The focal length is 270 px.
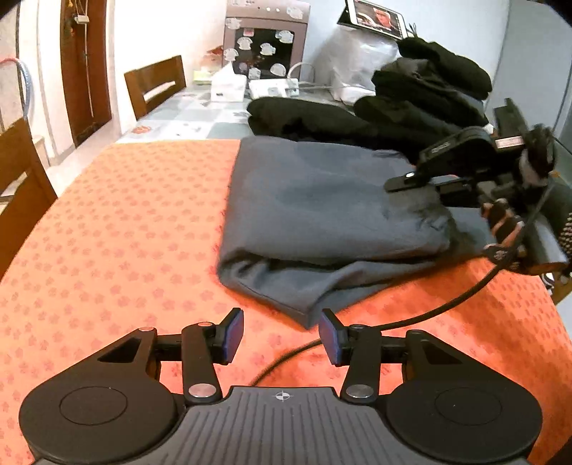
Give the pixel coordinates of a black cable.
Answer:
[395, 325]

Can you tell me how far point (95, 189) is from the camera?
323 millimetres

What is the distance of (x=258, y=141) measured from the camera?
34.8 centimetres

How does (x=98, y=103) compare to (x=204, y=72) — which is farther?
(x=98, y=103)

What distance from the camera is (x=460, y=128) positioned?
0.427m

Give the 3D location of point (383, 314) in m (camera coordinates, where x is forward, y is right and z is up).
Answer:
(0.238, 0.096, -0.062)

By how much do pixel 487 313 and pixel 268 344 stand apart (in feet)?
0.850

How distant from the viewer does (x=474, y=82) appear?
0.343 meters

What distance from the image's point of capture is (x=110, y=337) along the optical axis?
0.615 ft

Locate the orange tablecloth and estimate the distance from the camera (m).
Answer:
(125,233), 0.272 m

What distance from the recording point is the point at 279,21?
2.105ft

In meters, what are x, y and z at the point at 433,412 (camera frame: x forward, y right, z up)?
(0.046, 0.034, -0.037)

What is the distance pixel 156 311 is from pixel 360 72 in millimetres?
807

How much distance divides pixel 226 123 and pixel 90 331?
491 mm

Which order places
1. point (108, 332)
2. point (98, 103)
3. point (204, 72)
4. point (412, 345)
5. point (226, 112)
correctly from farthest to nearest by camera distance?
point (98, 103)
point (204, 72)
point (226, 112)
point (108, 332)
point (412, 345)

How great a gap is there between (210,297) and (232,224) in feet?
0.240

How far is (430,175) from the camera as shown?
25.6 centimetres

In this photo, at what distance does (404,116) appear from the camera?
42.9 centimetres

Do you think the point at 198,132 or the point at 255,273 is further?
the point at 198,132

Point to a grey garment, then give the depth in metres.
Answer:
(322, 211), 0.267 metres
